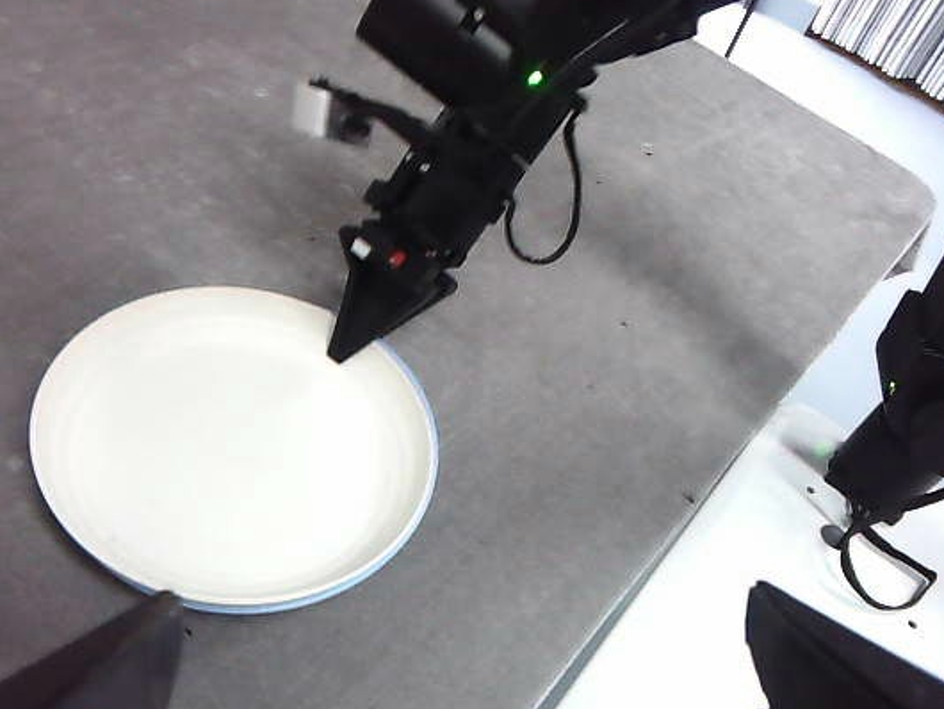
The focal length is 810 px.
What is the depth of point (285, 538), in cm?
44.3
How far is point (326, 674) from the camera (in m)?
0.41
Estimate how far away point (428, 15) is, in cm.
39.5
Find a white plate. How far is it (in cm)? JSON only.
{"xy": [223, 440], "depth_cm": 47.2}
